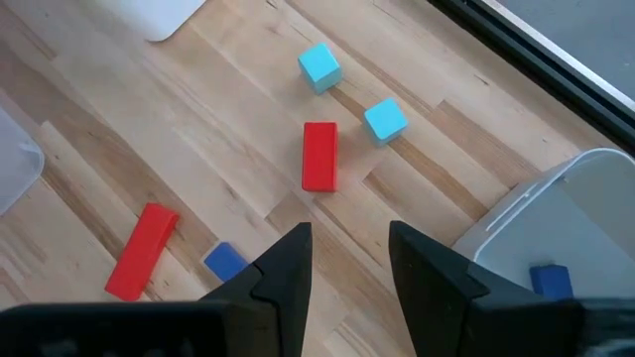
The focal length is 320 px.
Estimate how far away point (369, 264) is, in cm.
30.0
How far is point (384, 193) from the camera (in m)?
0.308
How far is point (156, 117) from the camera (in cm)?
33.5
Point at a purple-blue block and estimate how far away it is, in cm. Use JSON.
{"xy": [548, 280], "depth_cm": 27.3}
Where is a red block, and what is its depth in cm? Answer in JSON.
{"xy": [317, 155], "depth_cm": 28.6}
